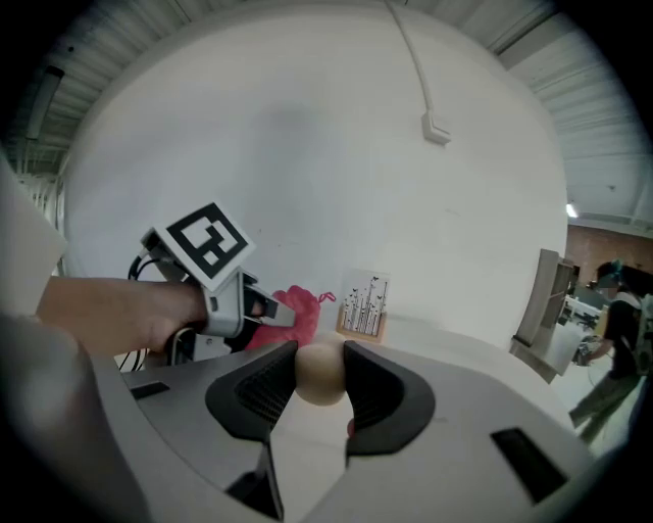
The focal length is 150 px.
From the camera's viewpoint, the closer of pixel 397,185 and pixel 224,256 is pixel 224,256.
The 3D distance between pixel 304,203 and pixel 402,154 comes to 31 centimeters.
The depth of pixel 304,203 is 39 centimeters.
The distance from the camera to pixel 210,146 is 34 centimeters.
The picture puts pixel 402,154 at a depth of 36 centimeters.
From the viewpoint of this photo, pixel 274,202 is 38 centimeters away.
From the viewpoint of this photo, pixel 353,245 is 41 centimeters away.
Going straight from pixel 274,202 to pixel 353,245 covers 24 centimeters.
